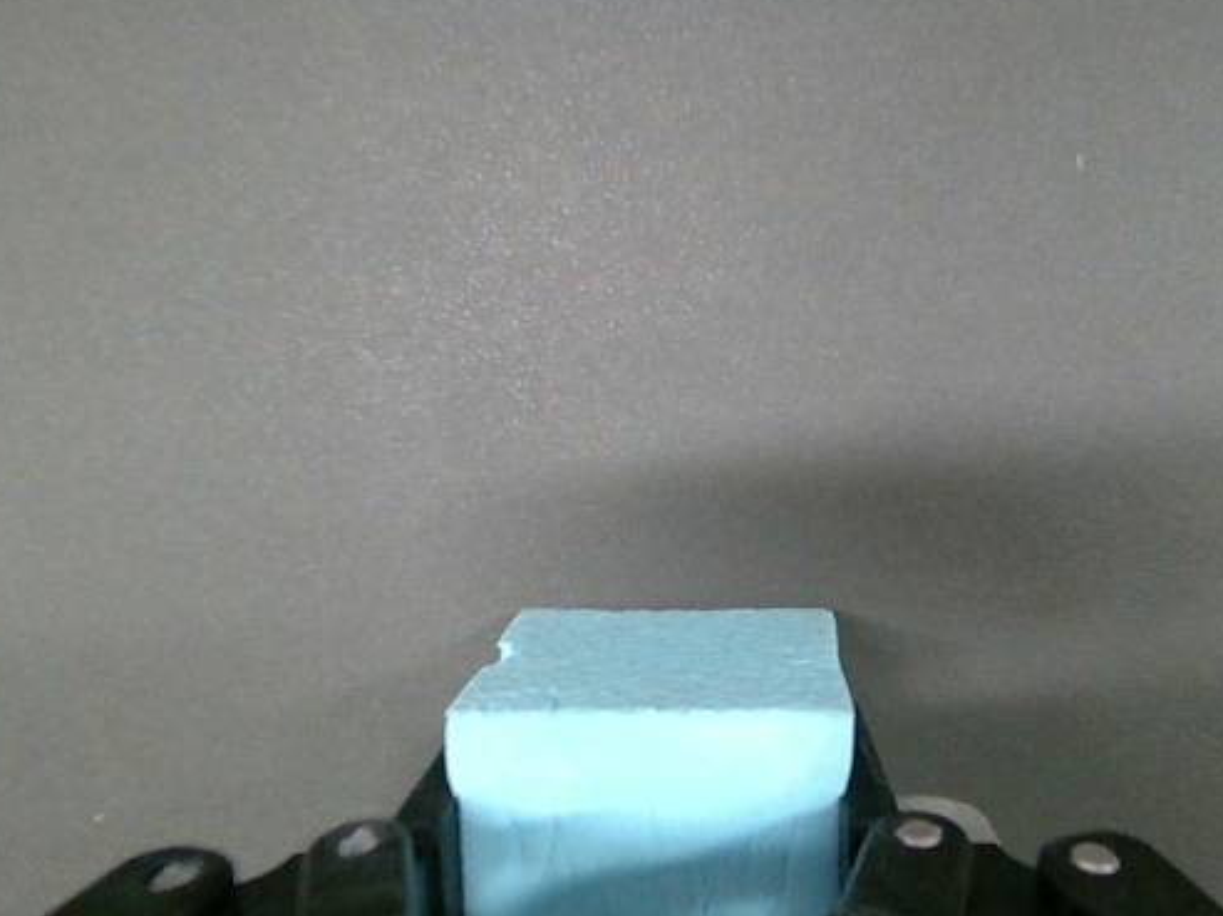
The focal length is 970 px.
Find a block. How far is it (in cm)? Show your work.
Location: (651, 760)
Edges: (462, 812), (837, 812)
Size in pixels = 837 - 462 = 375 px
Physical size ~ 5.0 cm
Depth = focal length * physical size / size in pixels = 970 * 5.0 / 375 = 12.9 cm
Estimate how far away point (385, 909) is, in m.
0.099
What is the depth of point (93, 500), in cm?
18.2
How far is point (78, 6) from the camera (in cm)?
17.9
